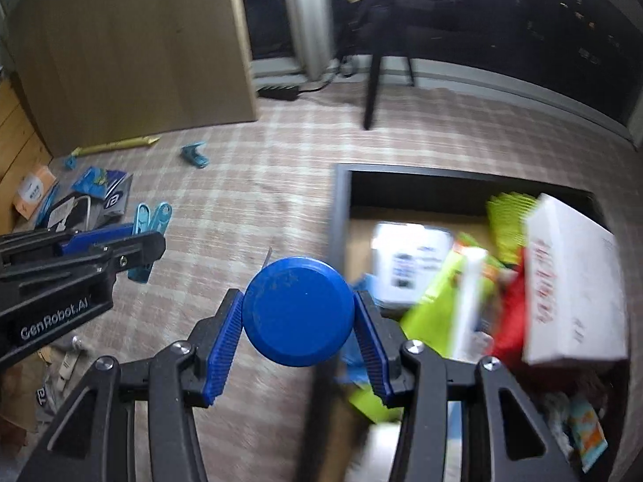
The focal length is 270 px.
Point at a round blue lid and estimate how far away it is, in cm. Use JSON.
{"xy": [297, 305], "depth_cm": 10.8}
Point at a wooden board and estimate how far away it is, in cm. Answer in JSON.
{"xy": [128, 40], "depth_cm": 26.7}
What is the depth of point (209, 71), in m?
0.305
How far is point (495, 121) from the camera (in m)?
0.306
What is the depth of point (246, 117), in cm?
35.2
